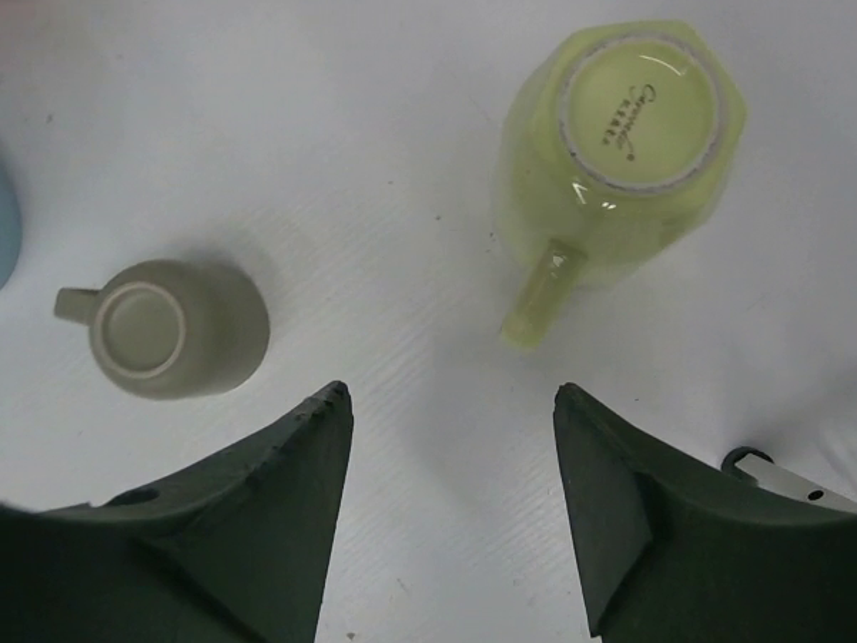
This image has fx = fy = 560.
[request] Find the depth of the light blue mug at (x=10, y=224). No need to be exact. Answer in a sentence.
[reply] Seen from the camera, the light blue mug at (x=10, y=224) lies at a depth of 28 centimetres.
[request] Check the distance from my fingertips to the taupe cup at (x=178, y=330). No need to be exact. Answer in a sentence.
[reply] Distance from the claw tips to the taupe cup at (x=178, y=330) is estimated at 14 centimetres.
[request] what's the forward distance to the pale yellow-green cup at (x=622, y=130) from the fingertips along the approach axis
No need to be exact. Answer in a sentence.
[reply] Moving straight along its axis, the tool tip reaches the level of the pale yellow-green cup at (x=622, y=130) after 6 centimetres.
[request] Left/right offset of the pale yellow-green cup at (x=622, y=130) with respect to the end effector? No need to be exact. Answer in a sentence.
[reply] The arm's lateral step to align the jaws with the pale yellow-green cup at (x=622, y=130) is 5 centimetres to the right.
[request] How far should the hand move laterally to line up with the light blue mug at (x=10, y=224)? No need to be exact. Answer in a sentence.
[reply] Relative to the jaws, the side-to-side position of the light blue mug at (x=10, y=224) is 22 centimetres to the left.
